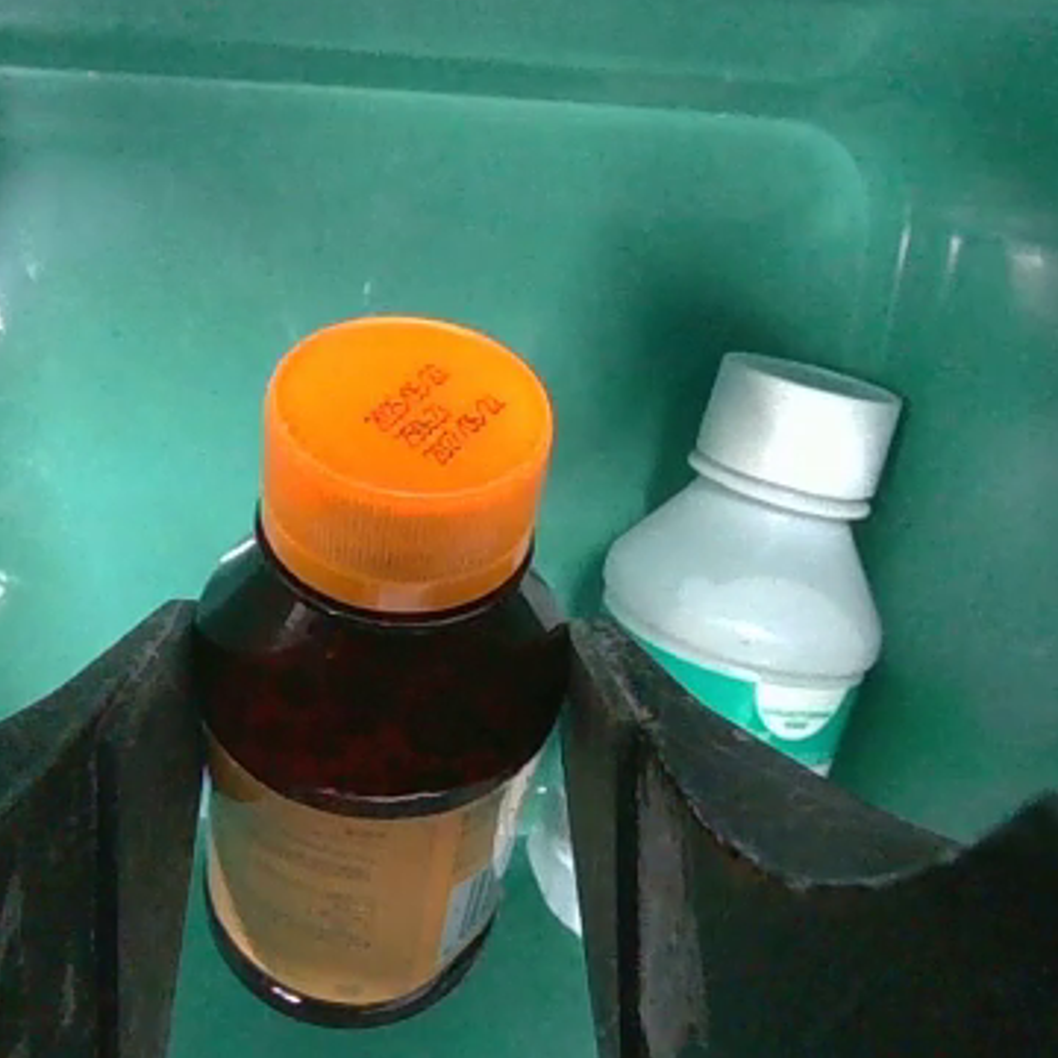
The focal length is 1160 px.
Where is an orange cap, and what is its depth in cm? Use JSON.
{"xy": [407, 433], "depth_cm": 10.8}
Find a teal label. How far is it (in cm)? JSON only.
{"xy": [800, 721], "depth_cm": 17.7}
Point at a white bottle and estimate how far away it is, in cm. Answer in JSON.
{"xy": [742, 583], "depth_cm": 17.5}
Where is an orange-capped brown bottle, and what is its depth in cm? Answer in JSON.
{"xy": [380, 642], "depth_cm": 11.6}
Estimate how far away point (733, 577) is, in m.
0.176
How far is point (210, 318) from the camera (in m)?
0.203
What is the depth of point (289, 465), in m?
0.108
